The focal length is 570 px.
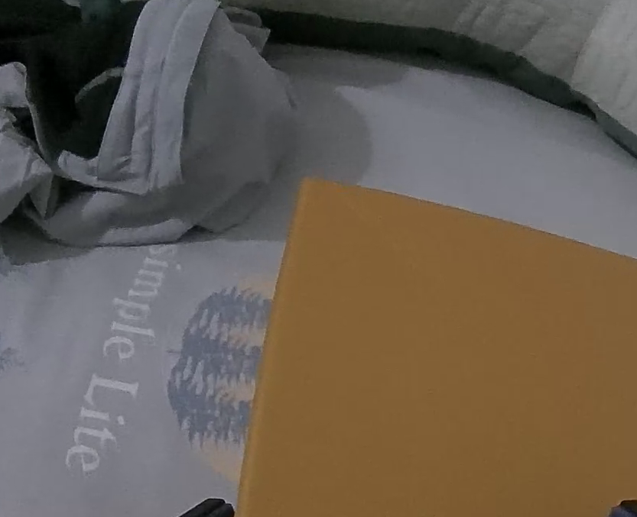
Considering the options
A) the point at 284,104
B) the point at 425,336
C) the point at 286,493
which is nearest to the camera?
the point at 286,493

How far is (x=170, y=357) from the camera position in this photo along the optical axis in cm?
33.5

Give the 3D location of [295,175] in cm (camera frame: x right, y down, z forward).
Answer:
(-2.1, -7.1, 48.3)

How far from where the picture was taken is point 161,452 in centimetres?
29.2

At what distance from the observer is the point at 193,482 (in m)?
0.281

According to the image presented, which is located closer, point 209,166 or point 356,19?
point 209,166

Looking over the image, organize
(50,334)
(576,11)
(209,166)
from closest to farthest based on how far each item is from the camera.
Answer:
(50,334), (209,166), (576,11)

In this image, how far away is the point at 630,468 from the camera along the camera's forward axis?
0.133 metres

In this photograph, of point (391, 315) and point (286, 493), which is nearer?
point (286, 493)

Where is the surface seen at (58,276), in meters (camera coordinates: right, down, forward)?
(-0.183, 0.005, 0.372)

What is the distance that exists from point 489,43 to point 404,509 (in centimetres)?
62.3

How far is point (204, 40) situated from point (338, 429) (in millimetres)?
328

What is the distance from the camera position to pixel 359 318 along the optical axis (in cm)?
15.6

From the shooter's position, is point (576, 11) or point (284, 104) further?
point (576, 11)

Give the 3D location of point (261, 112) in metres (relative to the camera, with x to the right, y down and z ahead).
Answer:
(-0.045, -0.111, 0.424)

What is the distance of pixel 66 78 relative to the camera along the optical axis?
0.391m

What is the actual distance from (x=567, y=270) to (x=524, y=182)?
0.379 meters

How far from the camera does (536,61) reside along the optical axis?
628 millimetres

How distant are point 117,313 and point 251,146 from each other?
155 mm

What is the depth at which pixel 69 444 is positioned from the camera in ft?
0.945

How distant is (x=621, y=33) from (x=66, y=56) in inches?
22.30

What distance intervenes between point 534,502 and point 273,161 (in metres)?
0.367

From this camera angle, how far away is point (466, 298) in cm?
16.4
